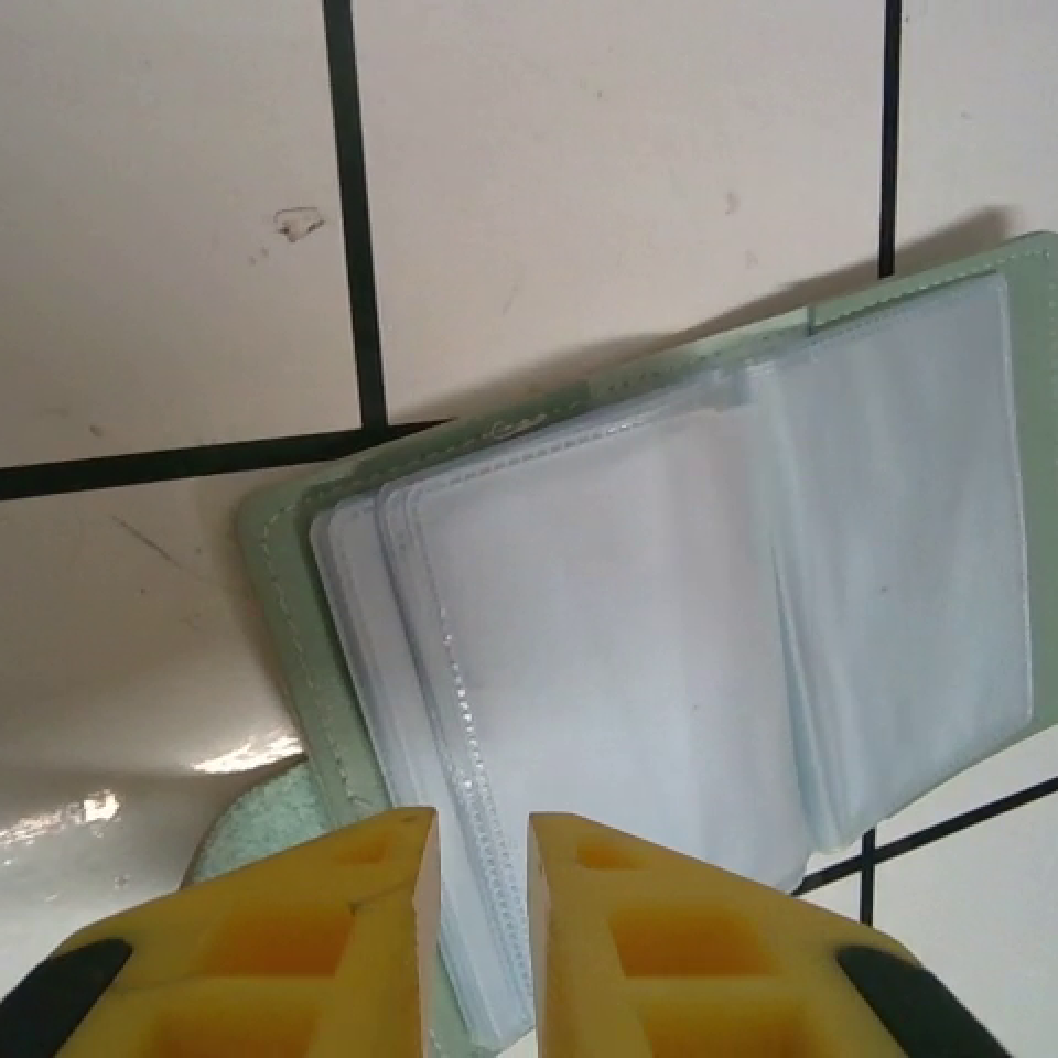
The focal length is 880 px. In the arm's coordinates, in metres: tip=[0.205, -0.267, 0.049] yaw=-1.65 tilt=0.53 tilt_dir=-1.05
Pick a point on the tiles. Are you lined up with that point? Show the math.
Tiles: pixel (60, 245)
Where the gripper would land: (375, 734)
Error right in the image ≈ -0.036 m
Error up in the image ≈ 0.066 m
Image right, in the arm's axes = (cos(yaw), sin(yaw)) = (cos(-1.65), sin(-1.65)) = (-0.079, -0.997)
Image up, in the arm's axes = (-sin(yaw), cos(yaw)) = (0.997, -0.079)
Move = error right × image right + error up × image up = -0.036 × (-0.079, -0.997) + 0.066 × (0.997, -0.079) = (0.069, 0.031) m
Goal = tip + move = (0.205, -0.267) + (0.069, 0.031) = (0.274, -0.236) m
Length of the move = √(0.069² + 0.031²) = 0.076 m
Lined up (within 0.02 m)? 0.076 ≥ 0.02, so no
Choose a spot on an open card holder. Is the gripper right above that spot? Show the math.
Open card holder: pixel (653, 596)
Where the gripper would land: (375, 734)
Error right in the image ≈ 0.046 m
Error up in the image ≈ 0.017 m
Image right, in the arm's axes = (cos(yaw), sin(yaw)) = (cos(-1.65), sin(-1.65)) = (-0.079, -0.997)
Image up, in the arm's axes = (-sin(yaw), cos(yaw)) = (0.997, -0.079)
Move = error right × image right + error up × image up = 0.046 × (-0.079, -0.997) + 0.017 × (0.997, -0.079) = (0.013, -0.047) m
Goal = tip + move = (0.205, -0.267) + (0.013, -0.047) = (0.218, -0.314) m
Length of the move = √(0.013² + (-0.047)²) = 0.049 m
Lined up (within 0.02 m)? 0.049 ≥ 0.02, so no
